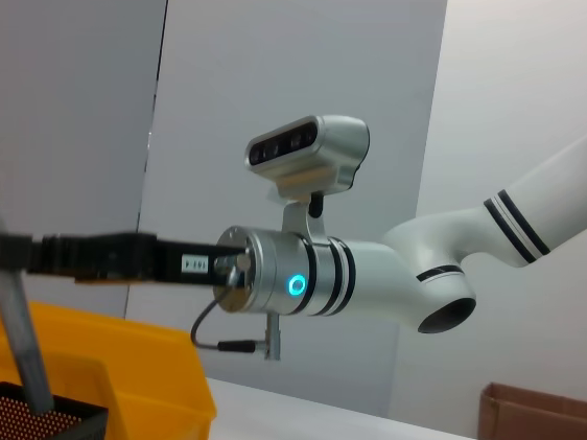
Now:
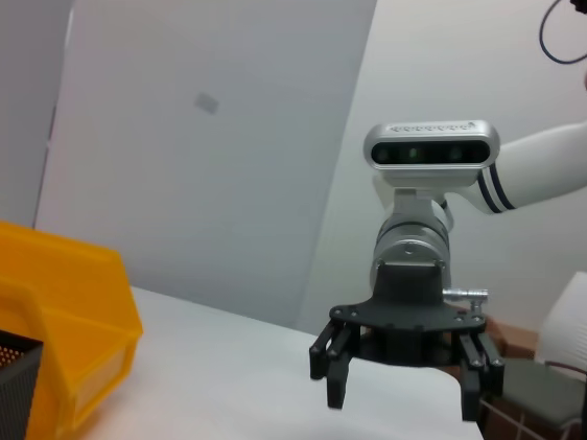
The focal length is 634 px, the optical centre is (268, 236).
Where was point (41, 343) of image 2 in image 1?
[106, 410]
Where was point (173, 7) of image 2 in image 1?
[243, 113]
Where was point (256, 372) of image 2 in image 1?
out of view
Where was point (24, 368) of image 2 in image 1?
[88, 433]
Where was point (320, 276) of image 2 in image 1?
[421, 373]
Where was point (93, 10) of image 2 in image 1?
[171, 124]
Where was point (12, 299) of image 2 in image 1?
[84, 375]
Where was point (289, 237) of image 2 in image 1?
[371, 322]
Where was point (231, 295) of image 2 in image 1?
[316, 385]
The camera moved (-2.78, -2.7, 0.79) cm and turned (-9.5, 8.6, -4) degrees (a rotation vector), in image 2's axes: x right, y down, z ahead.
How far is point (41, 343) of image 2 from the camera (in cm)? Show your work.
Match in image 1: (106, 410)
Lens distortion: small
Corrected for the turn = (106, 410) rotated by (9.5, -8.6, 4) degrees = (-2, 292)
Parallax in y = 292 - 343 = -51 px
Pixels from centre = 292 - 236 = 56 px
Depth = (focal length * move down - pixels from centre * move ahead) / parallax = (634 * (-2.7) - 56 * 0.79) / (-51) = (-1711.8 - 44.24) / (-51) = -1756.04 / (-51) = 34.4 cm
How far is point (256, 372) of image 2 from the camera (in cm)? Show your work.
Match in image 1: out of view, so can't triangulate
Depth ≈ 66.6 cm
